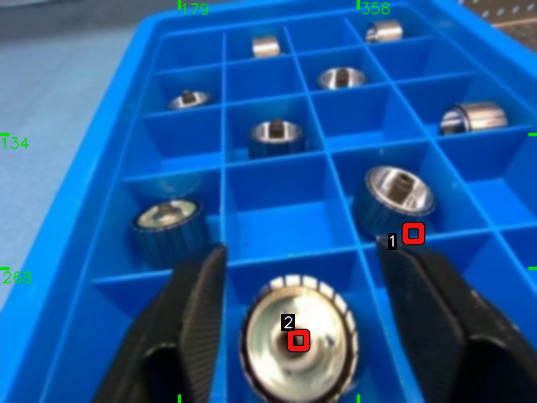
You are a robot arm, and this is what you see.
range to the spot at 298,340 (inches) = 4.4
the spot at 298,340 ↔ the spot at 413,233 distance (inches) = 3.3
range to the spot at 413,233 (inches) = 6.3
